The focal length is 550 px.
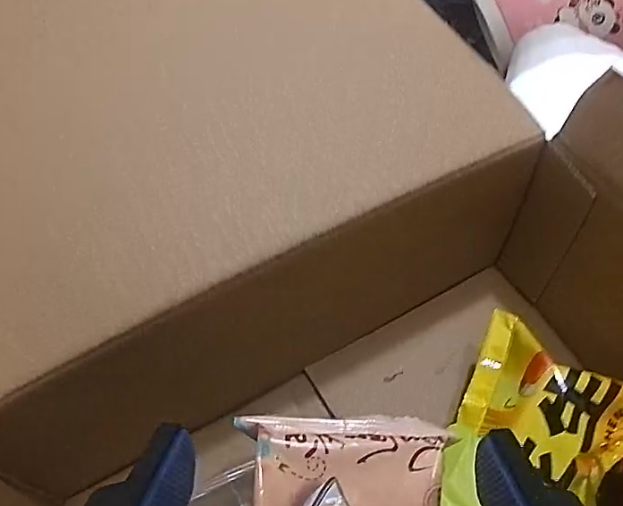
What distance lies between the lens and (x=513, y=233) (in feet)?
0.77

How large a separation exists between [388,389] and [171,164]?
12.5 cm

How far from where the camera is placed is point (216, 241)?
0.16 m

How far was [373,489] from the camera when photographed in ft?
0.47

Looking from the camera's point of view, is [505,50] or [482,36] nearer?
[505,50]

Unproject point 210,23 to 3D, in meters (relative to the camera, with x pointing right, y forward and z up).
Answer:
(-0.040, 0.203, 0.091)

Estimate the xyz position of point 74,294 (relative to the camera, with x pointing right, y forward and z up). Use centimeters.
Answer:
(-6.9, 15.0, -1.1)

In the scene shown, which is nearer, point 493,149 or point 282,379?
point 493,149

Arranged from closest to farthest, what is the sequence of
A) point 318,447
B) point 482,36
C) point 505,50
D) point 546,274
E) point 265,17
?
point 318,447 < point 265,17 < point 546,274 < point 505,50 < point 482,36

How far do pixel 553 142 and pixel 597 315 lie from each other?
75 mm

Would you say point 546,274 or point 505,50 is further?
point 505,50

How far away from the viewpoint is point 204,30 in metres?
0.20

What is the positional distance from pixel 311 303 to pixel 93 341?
7.5cm

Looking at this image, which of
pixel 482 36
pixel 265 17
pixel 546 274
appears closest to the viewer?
pixel 265 17

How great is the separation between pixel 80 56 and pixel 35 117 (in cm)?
3.2

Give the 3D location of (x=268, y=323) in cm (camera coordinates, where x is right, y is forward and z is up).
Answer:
(-1.4, 18.0, -2.3)

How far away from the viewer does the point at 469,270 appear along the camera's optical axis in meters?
0.24

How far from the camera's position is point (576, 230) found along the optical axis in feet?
0.65

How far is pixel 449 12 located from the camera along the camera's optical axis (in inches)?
14.34

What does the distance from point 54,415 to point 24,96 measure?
11.8 centimetres

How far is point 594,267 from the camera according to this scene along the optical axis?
7.81 inches

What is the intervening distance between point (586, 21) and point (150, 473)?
342 mm

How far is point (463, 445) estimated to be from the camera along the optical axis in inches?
6.88
